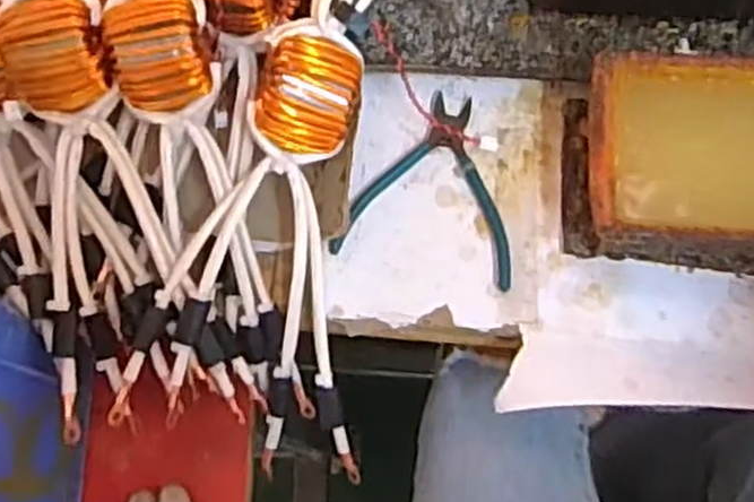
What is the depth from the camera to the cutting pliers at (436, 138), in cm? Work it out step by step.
Edges: (436, 94), (505, 294)
Real size across the view ≈ 15.2 cm
Size in pixels = sqrt((505 - 436)^2 + (294 - 94)^2) = 212 px
Focal length ≈ 850 px
Distance = focal length * real size / size in pixels = 850 * 15.2 / 212 = 60.9 cm
